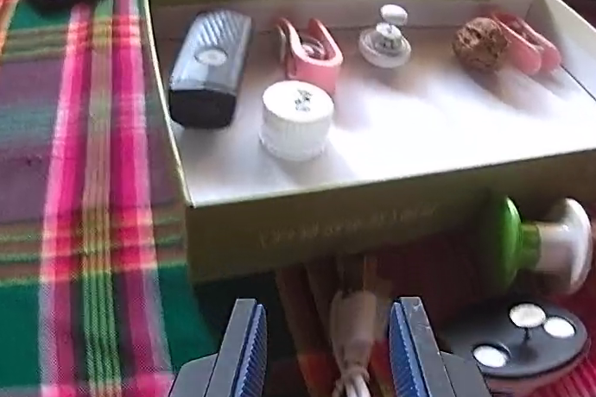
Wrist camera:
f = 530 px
To bring the black remote horizontally closer to the pink clip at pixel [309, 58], is moving it leftward in the image the wrong way?
Answer: yes
Does moving the black remote a short way to the left in the image take it farther from the pink clip?
Answer: yes
